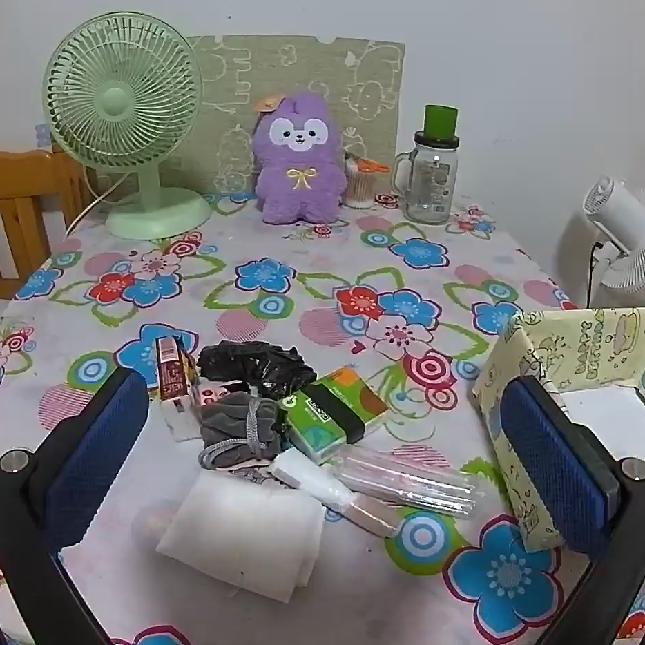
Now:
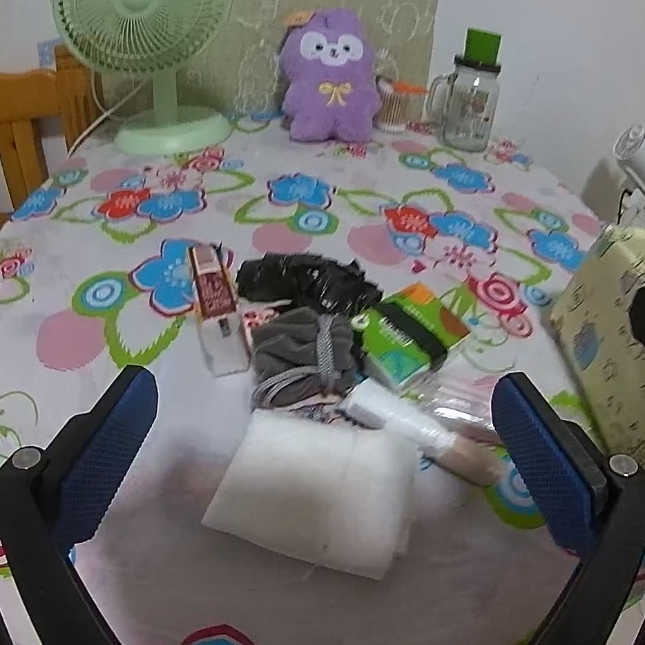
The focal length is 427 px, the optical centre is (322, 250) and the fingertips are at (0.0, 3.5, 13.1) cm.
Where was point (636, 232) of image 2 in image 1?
[550, 313]
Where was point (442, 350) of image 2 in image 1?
[359, 425]
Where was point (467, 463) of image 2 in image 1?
[367, 519]
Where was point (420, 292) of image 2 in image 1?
[347, 374]
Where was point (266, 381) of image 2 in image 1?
[206, 448]
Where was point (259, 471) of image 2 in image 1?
[198, 514]
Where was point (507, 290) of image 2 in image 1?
[439, 365]
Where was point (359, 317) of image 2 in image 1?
[289, 397]
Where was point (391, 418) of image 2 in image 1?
[306, 480]
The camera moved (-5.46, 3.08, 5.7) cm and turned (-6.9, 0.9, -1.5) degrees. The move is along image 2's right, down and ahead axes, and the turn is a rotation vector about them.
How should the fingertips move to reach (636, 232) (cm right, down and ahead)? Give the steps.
In image 1: (550, 313)
Lens distortion: too large to triangulate
Depth ≈ 23.9 cm
Right of the camera ≈ 22.0 cm
Down from the camera ≈ -1.3 cm
Offset = (right, down, depth) - fingertips = (22.0, -1.3, 23.9) - (0.0, 3.5, 13.1) = (22.0, -4.8, 10.8) cm
Between the fingers? no
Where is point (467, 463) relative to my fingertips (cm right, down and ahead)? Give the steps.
In image 1: (367, 519)
Lens distortion: too large to triangulate
Depth ≈ 19.2 cm
Right of the camera ≈ 7.5 cm
Down from the camera ≈ 11.0 cm
Offset = (right, down, depth) - fingertips = (7.5, 11.0, 19.2) - (0.0, 3.5, 13.1) = (7.5, 7.5, 6.1) cm
Between the fingers? no
